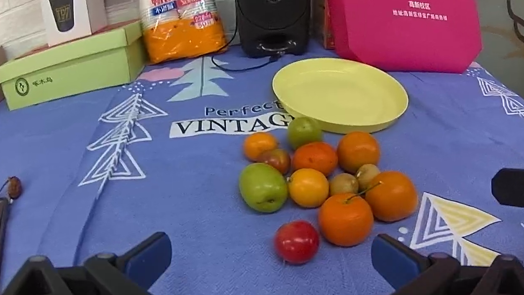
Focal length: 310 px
What does the green apple at 264,191 measure across in meters? -> about 0.044 m
Can you tell whether the red tomato is broader than 0.02 m? -> yes
Measure how far the yellow plate at 350,96 and the red tomato at 296,240 are from each other. [meters] -> about 0.275 m
